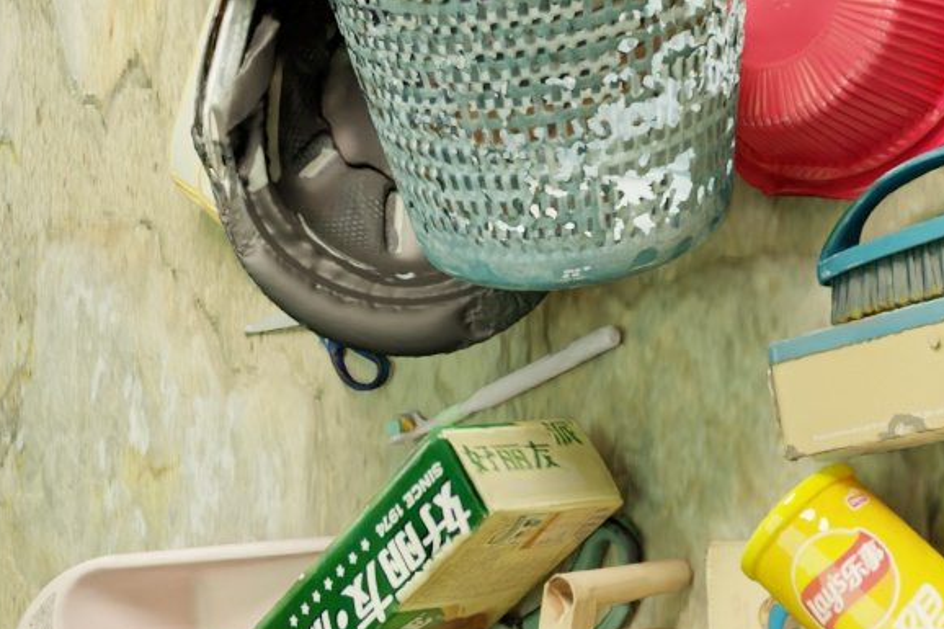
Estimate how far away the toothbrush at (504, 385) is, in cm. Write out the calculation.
Edge pixels: (388, 437), (622, 335)
True size across the line of sight ≈ 15.4 cm
Apparent size = √((622 − 388)² + (437 − 335)²) = 255 px
Focal length ≈ 1500 px
Depth = focal length × true size ÷ apparent size = 1500 × 15.4 ÷ 255 = 90.6 cm
